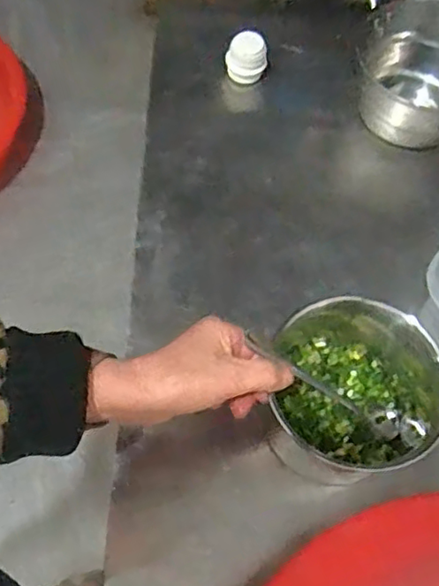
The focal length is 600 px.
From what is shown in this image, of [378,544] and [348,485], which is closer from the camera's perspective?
[378,544]

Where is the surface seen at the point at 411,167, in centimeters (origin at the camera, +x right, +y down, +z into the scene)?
(20.0, -13.0, 66.1)

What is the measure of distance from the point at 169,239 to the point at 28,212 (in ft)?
3.100

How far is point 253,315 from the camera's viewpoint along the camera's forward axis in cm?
57.1

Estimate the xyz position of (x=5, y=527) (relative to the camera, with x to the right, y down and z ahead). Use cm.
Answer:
(-42.9, 46.9, 115.5)

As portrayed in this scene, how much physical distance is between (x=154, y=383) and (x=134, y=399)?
0.057 feet

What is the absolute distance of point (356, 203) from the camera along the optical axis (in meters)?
0.645

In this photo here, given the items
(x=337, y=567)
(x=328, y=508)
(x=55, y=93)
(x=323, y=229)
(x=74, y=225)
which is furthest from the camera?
(x=55, y=93)

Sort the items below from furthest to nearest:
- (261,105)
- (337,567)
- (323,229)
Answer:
1. (261,105)
2. (323,229)
3. (337,567)

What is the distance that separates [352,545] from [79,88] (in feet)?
5.121

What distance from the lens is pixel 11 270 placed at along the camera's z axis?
136.9cm

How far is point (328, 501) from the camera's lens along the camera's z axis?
19.30 inches

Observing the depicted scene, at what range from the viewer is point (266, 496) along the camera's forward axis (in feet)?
1.624

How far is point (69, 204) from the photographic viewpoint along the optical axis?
1476mm

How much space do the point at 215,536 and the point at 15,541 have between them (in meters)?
0.835

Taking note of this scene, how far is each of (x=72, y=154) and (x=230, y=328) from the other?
1.267 m

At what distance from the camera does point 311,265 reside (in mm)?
601

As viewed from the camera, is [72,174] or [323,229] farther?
[72,174]

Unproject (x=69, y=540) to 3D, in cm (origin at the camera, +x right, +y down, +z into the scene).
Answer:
(-30.0, 49.3, 115.4)

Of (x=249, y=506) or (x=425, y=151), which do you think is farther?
(x=425, y=151)

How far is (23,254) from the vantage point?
1.379 meters

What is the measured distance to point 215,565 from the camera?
0.465 meters

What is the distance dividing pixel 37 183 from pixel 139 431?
3.753ft
